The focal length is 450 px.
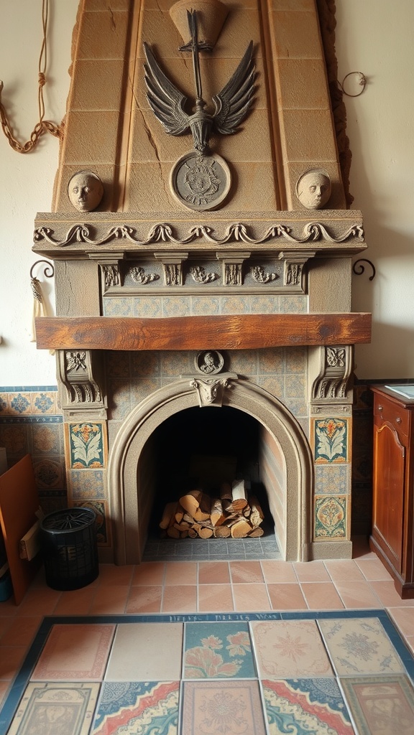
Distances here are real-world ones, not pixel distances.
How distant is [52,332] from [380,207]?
2082 mm

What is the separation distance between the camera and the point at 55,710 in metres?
1.76

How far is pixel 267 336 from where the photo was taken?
2352mm

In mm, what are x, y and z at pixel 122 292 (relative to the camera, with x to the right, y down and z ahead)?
(-464, -413, 2482)

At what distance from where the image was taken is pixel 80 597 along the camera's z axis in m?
2.43

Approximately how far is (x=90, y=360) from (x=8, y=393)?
77 centimetres

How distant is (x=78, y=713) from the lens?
1751 mm

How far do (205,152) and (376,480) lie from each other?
2150 mm

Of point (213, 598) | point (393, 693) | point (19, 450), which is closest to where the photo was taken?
point (393, 693)

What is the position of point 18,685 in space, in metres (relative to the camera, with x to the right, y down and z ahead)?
(-0.78, 1.32, 1.88)

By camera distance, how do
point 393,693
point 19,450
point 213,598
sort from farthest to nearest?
1. point 19,450
2. point 213,598
3. point 393,693

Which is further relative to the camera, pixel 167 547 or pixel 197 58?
pixel 167 547

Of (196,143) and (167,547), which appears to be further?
(167,547)

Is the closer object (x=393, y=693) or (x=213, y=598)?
(x=393, y=693)

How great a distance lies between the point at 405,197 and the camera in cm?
278

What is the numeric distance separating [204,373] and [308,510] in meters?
1.02

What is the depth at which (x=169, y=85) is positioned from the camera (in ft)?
8.08

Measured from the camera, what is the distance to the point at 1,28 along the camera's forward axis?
108 inches

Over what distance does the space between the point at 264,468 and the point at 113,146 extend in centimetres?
234

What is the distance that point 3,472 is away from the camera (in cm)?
268

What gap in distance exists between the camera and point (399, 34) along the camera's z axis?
2.73 meters

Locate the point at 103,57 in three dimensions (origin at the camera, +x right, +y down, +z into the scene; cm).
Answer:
(-58, -174, 252)

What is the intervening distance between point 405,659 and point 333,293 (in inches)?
69.8
